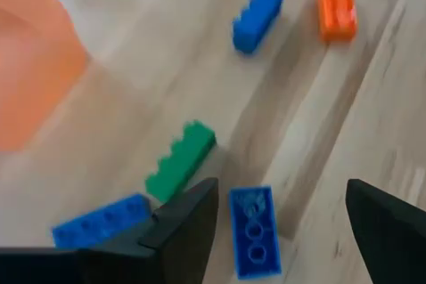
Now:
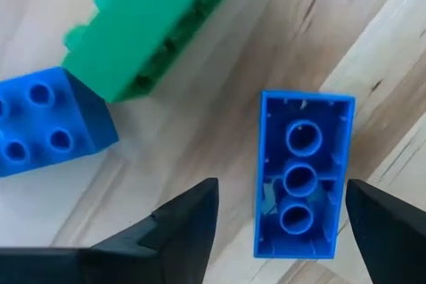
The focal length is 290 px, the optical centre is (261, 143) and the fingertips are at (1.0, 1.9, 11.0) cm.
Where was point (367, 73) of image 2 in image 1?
[279, 177]
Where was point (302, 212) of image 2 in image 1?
[260, 251]
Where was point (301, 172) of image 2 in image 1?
[256, 228]
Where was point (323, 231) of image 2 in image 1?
[273, 260]
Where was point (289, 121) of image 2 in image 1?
[244, 202]
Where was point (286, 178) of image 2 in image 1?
[248, 231]
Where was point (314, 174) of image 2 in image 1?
[261, 227]
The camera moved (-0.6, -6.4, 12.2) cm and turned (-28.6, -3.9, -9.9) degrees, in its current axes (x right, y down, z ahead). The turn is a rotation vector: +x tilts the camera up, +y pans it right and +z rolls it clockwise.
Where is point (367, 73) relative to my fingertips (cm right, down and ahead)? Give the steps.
In image 1: (279, 177)
Lens distortion: small
Without the rotation = (279, 177) rotated by (28.6, 3.9, 9.9) degrees = (308, 32)
Parallax in x = 308 - 367 = -59 px
Pixels from centre = 308 - 261 = 47 px
Depth = (focal length × move right - pixels from centre × move ahead) / parallax = (290 × (-0.6) - 47 × 12.2) / (-59) = (-174 - 573.4) / (-59) = -747.4 / (-59) = 12.7 cm
Right of the camera = (x - centre x) × depth / focal length = (367 - 261) × 12.7 / 290 = 4.6 cm
Down from the camera = (y - centre y) × depth / focal length = (73 - 143) × 12.7 / 290 = -3.1 cm
Offset = (right, down, depth) - fingertips = (4.6, -3.1, 12.7) - (1.0, 1.9, 11.0) = (3.6, -5.0, 1.7) cm
If I closed now, would that point be between the fingertips? no
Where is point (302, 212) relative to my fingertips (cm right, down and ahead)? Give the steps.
In image 1: (260, 251)
Lens distortion: small
Without the rotation = (260, 251) rotated by (28.6, 3.9, 9.9) degrees = (274, 102)
Parallax in y = 102 - 212 = -110 px
Pixels from centre = 102 - 143 = -41 px
Depth = (focal length × move down - pixels from centre × move ahead) / parallax = (290 × (-6.4) - (-41) × 12.2) / (-110) = (-1856 - (-500.2)) / (-110) = -1355.8 / (-110) = 12.3 cm
Right of the camera = (x - centre x) × depth / focal length = (302 - 261) × 12.3 / 290 = 1.7 cm
Down from the camera = (y - centre y) × depth / focal length = (212 - 143) × 12.3 / 290 = 2.9 cm
Offset = (right, down, depth) - fingertips = (1.7, 2.9, 12.3) - (1.0, 1.9, 11.0) = (0.7, 1.0, 1.3) cm
If I closed now, would that point be between the fingertips? maybe
